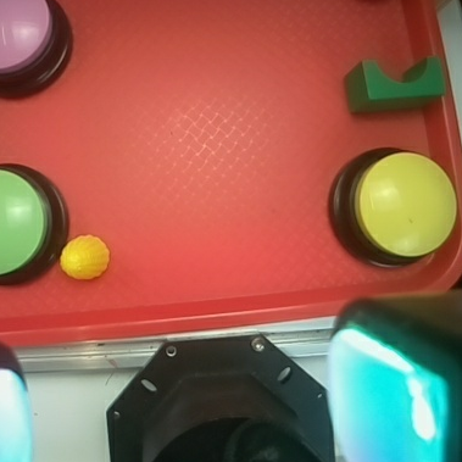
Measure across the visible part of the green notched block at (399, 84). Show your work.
Actual size ≈ 7.1 cm
Edge pixels: (345, 87), (445, 82)
Size in pixels = √((445 - 345)² + (87 - 82)²) = 100 px
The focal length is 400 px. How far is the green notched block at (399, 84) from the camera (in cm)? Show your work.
Depth = focal length · actual size / size in pixels = 400 · 7.1 / 100 = 28.4 cm
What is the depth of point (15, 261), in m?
0.270
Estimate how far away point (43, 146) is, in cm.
30.6
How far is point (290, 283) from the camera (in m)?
0.303
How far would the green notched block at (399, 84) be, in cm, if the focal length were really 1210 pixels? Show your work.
Depth = focal length · actual size / size in pixels = 1210 · 7.1 / 100 = 85.9 cm
